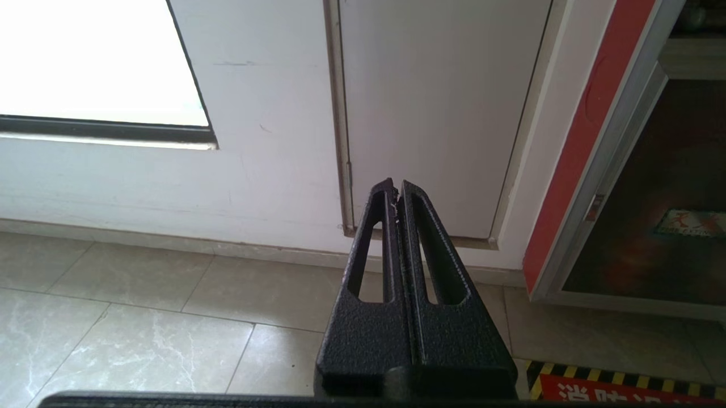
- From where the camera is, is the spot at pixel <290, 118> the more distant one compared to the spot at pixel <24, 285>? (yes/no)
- No
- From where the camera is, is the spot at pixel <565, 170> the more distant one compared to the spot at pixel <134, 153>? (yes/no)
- No
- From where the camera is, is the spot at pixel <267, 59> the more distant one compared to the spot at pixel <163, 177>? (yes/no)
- No
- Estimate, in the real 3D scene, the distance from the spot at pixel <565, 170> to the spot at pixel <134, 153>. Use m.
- approx 1.4m
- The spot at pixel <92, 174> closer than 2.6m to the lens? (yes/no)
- Yes
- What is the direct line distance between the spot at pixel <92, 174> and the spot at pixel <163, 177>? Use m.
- I get 0.3m.
